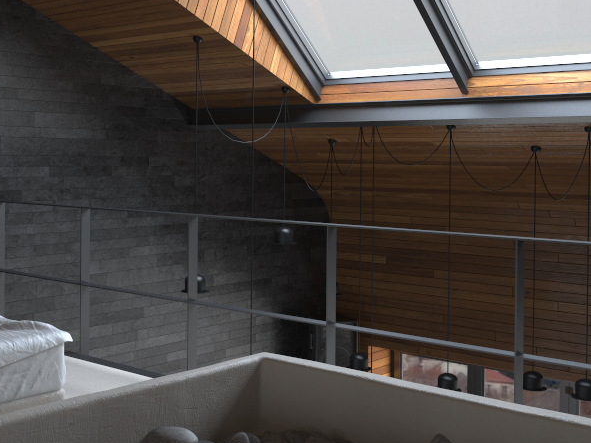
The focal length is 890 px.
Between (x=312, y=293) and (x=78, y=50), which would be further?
(x=312, y=293)

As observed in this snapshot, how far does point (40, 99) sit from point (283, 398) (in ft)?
15.0

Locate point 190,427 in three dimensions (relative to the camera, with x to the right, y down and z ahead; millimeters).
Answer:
(-311, 607, 2643)

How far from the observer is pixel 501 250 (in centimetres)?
869

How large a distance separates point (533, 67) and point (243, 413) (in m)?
4.15

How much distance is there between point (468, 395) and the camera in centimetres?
251

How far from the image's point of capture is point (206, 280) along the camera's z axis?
8.34m

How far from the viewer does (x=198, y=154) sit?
8.15 m

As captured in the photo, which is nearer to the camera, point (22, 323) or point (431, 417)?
point (431, 417)

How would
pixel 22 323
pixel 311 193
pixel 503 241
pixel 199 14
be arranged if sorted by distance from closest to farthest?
1. pixel 22 323
2. pixel 199 14
3. pixel 503 241
4. pixel 311 193

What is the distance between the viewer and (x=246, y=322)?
29.0 feet

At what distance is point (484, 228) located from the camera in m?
8.76

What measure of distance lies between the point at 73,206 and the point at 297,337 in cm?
449

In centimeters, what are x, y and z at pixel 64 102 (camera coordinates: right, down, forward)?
(-184, -95, 690)

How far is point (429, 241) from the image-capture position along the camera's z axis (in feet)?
30.0

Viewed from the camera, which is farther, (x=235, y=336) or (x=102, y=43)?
(x=235, y=336)

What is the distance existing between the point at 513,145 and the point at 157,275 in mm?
3199

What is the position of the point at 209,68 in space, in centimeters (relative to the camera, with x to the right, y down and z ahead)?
(-68, -122, 699)

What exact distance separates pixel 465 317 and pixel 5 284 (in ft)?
14.9

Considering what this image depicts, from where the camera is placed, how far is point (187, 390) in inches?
103

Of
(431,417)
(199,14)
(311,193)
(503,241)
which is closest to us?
(431,417)

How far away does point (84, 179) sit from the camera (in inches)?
280

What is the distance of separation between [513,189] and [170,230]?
122 inches
